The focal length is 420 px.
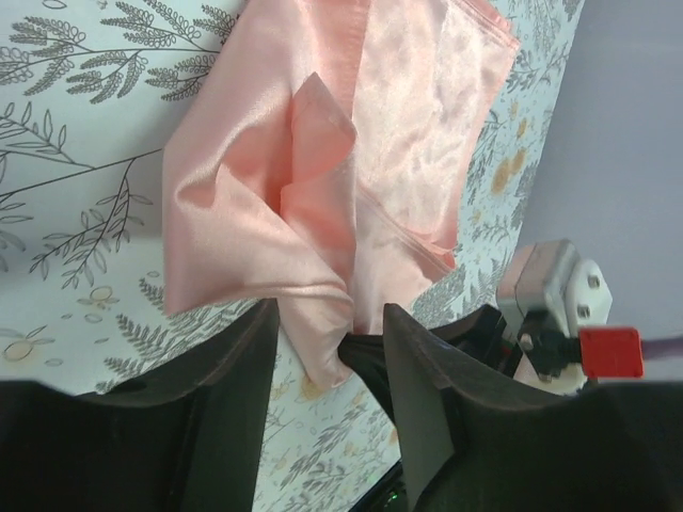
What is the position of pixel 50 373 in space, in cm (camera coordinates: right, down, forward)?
(-11.3, 4.6, 16.6)

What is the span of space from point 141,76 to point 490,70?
10.83 inches

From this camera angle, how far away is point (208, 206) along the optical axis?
0.153m

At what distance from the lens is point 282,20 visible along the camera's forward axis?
0.176 meters

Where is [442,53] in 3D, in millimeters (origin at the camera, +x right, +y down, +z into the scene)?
(74, -140, 282)

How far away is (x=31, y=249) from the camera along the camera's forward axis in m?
0.145

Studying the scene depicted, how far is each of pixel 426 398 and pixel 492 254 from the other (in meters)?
0.455

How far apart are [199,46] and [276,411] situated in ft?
0.749

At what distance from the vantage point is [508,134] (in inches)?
16.25

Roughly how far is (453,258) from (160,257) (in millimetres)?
255

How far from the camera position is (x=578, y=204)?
1.738 ft

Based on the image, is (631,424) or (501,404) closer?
(631,424)

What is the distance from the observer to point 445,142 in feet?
1.060

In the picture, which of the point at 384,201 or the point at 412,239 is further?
the point at 412,239

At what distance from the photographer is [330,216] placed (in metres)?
0.202

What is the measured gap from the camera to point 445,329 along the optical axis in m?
0.254

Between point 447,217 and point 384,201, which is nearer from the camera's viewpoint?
point 384,201
